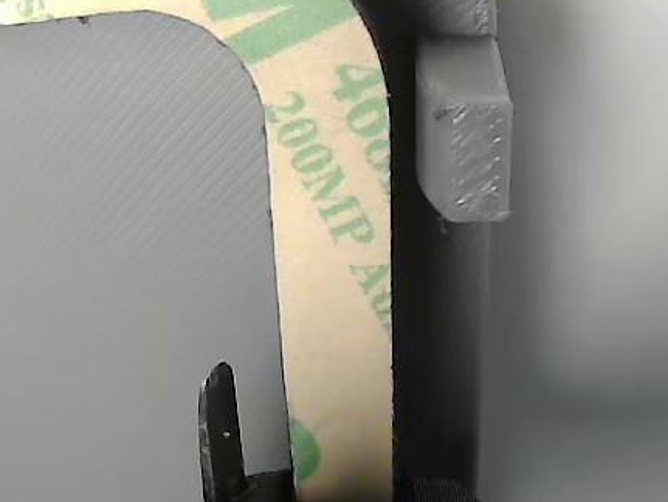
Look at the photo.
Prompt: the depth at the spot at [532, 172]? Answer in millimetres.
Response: Approximately 171 millimetres.

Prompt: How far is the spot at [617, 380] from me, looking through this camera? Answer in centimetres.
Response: Approximately 19.0 centimetres.

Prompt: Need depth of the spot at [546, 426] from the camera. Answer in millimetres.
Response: Approximately 196 millimetres.

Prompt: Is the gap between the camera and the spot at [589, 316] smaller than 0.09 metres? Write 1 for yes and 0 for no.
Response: 0

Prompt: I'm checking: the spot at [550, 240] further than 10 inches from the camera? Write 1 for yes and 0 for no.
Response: 0

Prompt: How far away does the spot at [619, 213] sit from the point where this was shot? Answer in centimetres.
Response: Approximately 17.4 centimetres.

